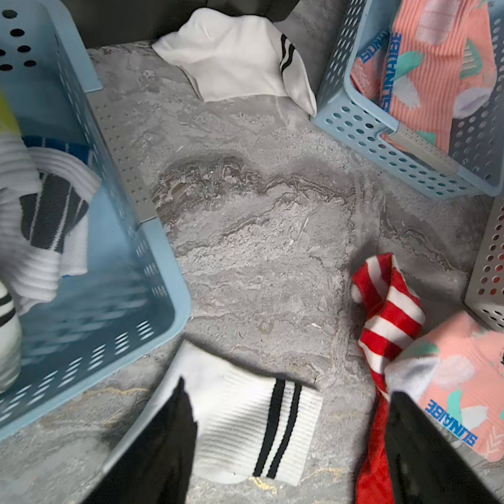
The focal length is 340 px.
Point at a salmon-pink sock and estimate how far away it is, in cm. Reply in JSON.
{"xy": [441, 71], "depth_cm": 37.7}
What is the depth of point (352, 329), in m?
0.353
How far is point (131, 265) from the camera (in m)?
0.268
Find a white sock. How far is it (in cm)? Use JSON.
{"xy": [235, 56], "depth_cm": 33.7}
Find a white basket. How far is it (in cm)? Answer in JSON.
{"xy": [502, 280], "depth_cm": 39.3}
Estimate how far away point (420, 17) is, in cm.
38.3
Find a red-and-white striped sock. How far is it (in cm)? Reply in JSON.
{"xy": [379, 289], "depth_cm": 35.2}
